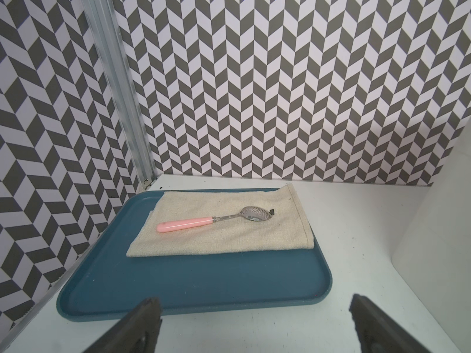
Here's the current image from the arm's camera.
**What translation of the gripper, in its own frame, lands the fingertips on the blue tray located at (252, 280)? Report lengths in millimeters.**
The hand-frame displacement from the fingertips to the blue tray located at (252, 280) is 8 mm right, 123 mm down and 111 mm forward.

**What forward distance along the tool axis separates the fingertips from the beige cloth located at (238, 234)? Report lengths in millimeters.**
In the pointing direction, the distance still to close between the jaws and the beige cloth is 171 mm.

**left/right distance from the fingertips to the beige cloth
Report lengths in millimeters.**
The left-right offset of the beige cloth with respect to the end effector is 10 mm left.

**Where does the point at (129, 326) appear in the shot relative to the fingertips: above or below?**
The point at (129, 326) appears below the fingertips in the shot.

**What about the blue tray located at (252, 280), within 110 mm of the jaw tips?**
no

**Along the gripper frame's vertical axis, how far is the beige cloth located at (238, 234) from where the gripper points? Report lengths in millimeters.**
The up/down offset of the beige cloth located at (238, 234) from the tool axis, in the gripper's own frame, is 104 mm down.

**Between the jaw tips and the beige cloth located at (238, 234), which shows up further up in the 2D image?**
In the 2D image, the beige cloth located at (238, 234) appears further up.

